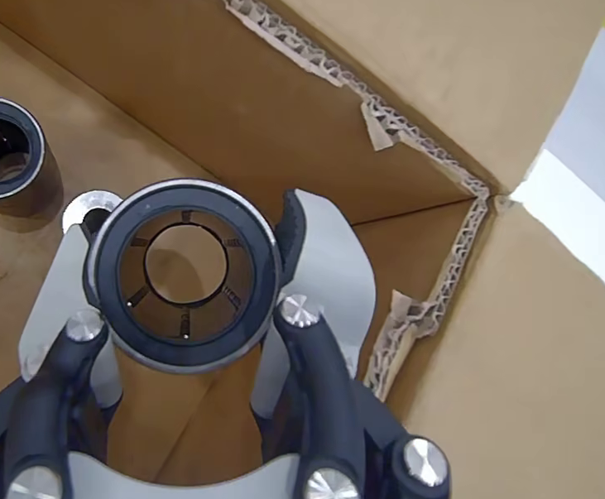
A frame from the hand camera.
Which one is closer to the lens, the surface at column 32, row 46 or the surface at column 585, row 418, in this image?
the surface at column 585, row 418

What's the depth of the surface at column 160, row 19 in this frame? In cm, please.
about 15.0 centimetres

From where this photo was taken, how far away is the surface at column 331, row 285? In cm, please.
about 9.1 centimetres

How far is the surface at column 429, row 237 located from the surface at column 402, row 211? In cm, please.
about 3.0 centimetres

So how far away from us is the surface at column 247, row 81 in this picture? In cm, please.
about 16.3 centimetres

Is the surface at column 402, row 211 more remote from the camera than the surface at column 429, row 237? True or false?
true

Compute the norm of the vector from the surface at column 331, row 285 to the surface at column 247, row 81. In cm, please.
about 11.1 centimetres

